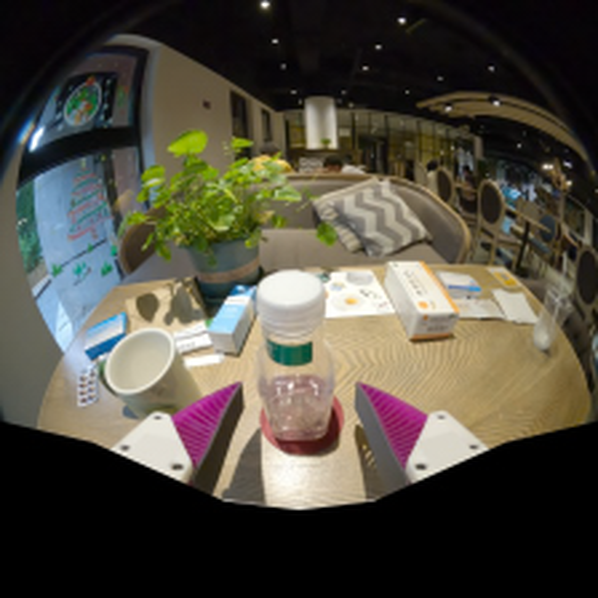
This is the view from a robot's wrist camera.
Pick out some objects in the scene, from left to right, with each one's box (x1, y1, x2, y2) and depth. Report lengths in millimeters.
- white mug: [104, 328, 200, 416], 209 mm
- wooden chair: [117, 208, 163, 275], 982 mm
- green potted plant: [120, 131, 302, 302], 297 mm
- gray sofa: [123, 174, 470, 283], 1131 mm
- blue and white box: [208, 286, 256, 355], 288 mm
- clear plastic bottle: [256, 270, 334, 440], 146 mm
- red round coaster: [259, 398, 344, 454], 223 mm
- gray zigzag cushion: [312, 179, 379, 254], 1188 mm
- white printed paper: [326, 270, 395, 318], 406 mm
- gray zigzag cushion: [334, 182, 430, 256], 1051 mm
- white and orange box: [384, 262, 459, 339], 302 mm
- blue and white box: [435, 272, 481, 299], 385 mm
- wooden chair: [438, 168, 457, 208], 2169 mm
- white printed paper: [454, 299, 505, 320], 353 mm

